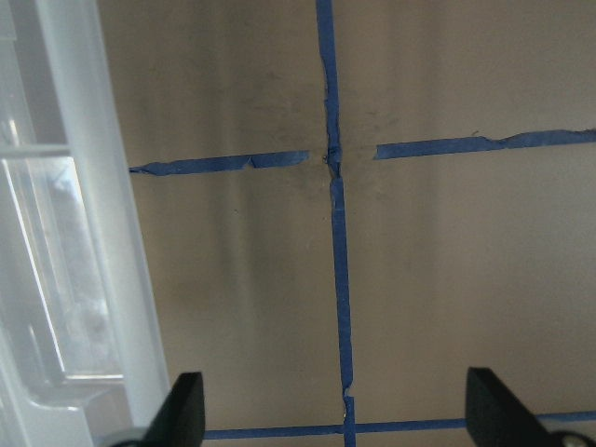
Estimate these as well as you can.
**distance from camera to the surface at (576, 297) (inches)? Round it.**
13in

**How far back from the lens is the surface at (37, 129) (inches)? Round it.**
12in

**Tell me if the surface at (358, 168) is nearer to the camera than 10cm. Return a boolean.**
false

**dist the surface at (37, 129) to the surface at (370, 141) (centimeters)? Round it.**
23cm

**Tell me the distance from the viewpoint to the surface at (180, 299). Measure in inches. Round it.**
13in

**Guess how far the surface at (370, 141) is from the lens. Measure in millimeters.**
298mm

